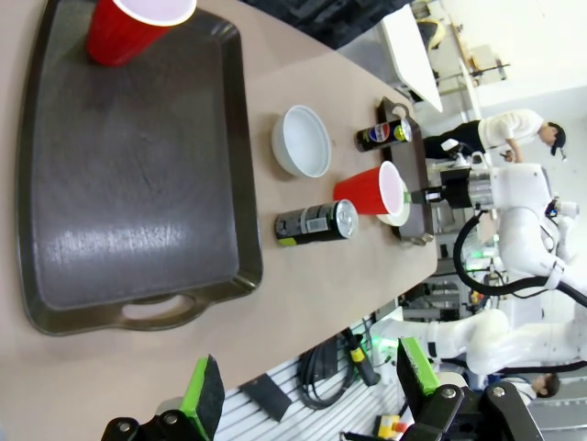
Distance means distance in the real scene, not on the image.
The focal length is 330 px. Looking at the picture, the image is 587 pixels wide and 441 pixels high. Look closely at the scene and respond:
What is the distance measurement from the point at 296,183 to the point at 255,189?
0.431 ft

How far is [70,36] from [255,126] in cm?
29.4

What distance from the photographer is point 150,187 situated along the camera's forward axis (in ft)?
1.141

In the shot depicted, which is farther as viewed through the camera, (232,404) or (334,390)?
(334,390)

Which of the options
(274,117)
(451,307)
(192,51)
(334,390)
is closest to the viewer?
(192,51)

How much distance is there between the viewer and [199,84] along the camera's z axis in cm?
40.5

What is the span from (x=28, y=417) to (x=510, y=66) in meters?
5.307

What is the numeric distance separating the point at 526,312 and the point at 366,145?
2.875 m

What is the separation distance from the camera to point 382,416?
1.086 metres

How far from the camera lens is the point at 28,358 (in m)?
0.220

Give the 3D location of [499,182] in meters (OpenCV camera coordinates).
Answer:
(0.374, -0.080, 0.499)

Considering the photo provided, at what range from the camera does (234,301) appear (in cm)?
43.0

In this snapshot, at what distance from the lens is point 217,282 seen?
40.9 centimetres

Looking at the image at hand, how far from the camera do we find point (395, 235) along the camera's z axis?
33.35 inches

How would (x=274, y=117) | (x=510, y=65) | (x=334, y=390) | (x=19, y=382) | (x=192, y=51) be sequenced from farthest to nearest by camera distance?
(x=510, y=65), (x=334, y=390), (x=274, y=117), (x=192, y=51), (x=19, y=382)

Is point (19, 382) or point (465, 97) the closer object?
point (19, 382)

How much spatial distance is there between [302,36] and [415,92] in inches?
29.86

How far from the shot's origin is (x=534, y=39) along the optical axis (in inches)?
126.28

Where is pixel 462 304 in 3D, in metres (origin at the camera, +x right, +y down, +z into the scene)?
(1.649, 0.718, 2.762)

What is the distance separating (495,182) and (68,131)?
24.78 inches

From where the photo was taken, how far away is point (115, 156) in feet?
1.029

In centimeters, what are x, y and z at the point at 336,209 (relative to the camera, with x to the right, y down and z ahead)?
(6.3, -2.2, 41.5)

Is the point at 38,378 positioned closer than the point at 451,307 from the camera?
Yes
